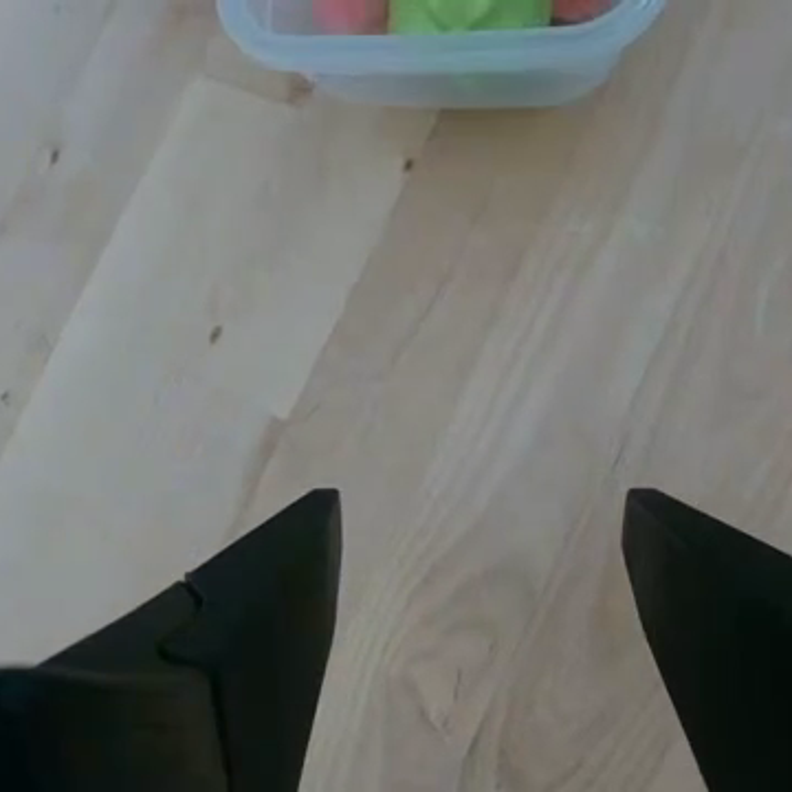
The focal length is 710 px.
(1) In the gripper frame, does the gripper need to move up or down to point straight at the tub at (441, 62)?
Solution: Up.
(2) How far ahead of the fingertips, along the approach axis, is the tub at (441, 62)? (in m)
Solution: Approx. 0.105 m.
